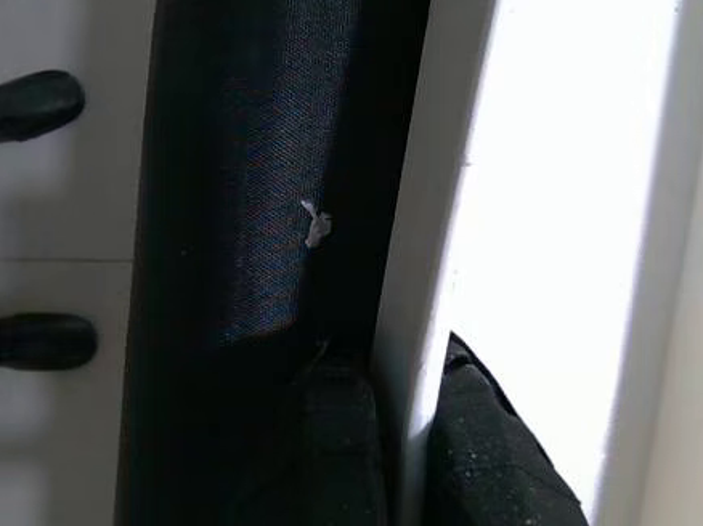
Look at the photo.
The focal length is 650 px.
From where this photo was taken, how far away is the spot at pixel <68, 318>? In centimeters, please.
65.6
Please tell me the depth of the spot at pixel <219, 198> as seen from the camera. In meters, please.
0.104
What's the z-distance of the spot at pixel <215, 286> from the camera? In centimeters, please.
10.1
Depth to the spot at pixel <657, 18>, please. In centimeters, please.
14.9
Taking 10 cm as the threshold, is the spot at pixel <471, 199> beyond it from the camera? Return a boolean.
false
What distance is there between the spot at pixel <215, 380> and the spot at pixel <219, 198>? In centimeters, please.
2.9
